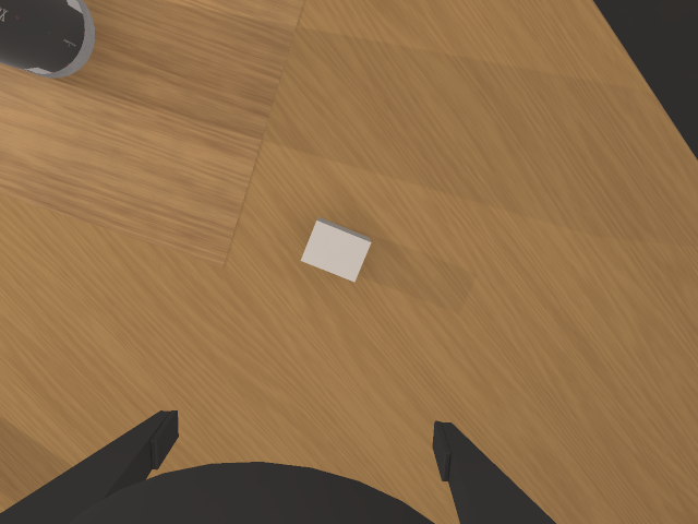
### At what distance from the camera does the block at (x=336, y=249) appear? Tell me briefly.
Estimated at 36.8cm.

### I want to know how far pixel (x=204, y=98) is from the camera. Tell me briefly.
Looks like 37.7cm.

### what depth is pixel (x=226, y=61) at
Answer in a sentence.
The depth is 37.2cm.

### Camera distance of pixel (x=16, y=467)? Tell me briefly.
43.0cm or so.

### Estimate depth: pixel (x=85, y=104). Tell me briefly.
Somewhere near 37.7cm.

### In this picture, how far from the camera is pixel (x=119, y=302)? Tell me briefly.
Roughly 40.5cm from the viewpoint.

